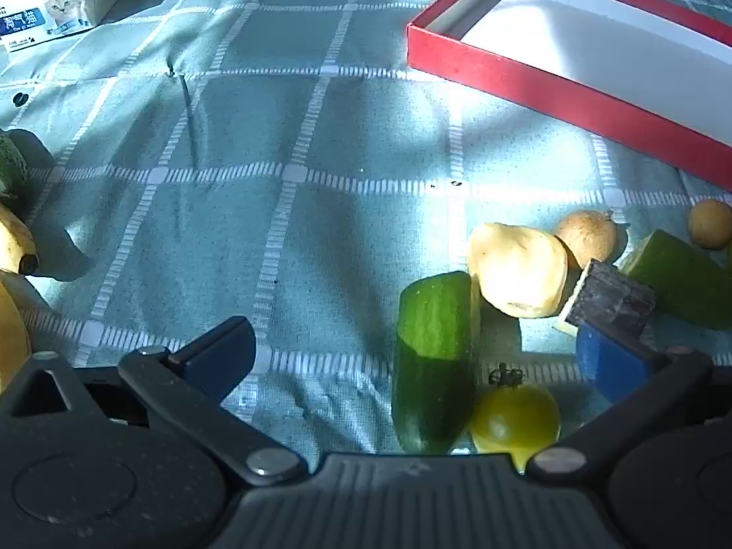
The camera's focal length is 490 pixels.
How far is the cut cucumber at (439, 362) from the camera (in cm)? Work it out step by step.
Actual span ≈ 3.0 cm
Endpoints: (393, 362), (476, 362)
Span in pixels = 476 - 393 = 83 px
Distance from the camera = focal length · actual span / span in pixels = 490 · 3.0 / 83 = 17.7 cm
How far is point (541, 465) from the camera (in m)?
0.06
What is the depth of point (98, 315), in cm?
20.2
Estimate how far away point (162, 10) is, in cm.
40.7
